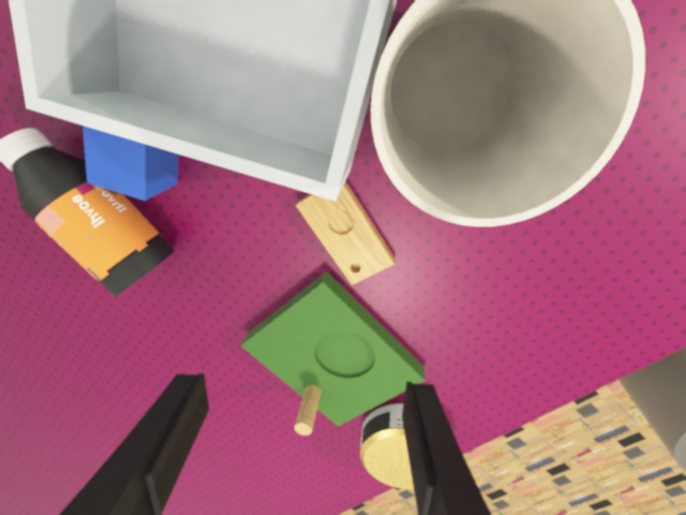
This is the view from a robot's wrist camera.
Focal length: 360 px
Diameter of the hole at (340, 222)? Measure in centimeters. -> 2 centimeters
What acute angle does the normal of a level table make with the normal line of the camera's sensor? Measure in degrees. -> 29 degrees
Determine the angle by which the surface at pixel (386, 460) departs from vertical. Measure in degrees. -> 90 degrees
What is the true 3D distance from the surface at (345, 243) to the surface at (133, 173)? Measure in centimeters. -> 14 centimeters
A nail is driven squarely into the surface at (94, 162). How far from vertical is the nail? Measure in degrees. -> 0 degrees
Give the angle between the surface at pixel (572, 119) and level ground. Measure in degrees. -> 90 degrees
